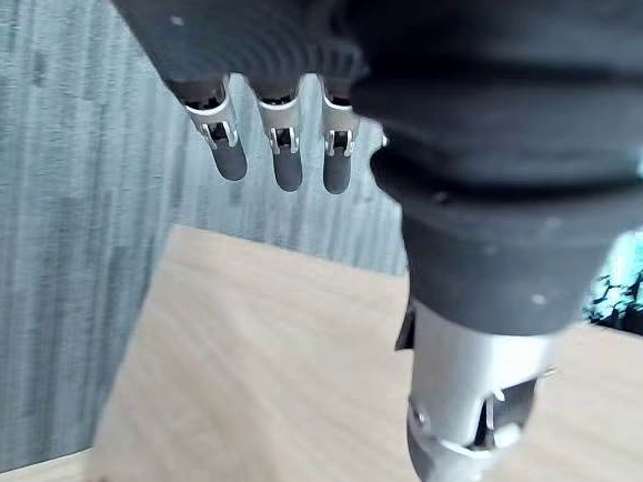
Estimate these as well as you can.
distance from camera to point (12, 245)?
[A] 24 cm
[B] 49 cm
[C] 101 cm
[B]
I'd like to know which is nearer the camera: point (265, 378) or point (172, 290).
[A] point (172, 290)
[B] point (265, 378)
[B]
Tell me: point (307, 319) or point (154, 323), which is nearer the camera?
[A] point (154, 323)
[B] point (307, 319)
[B]
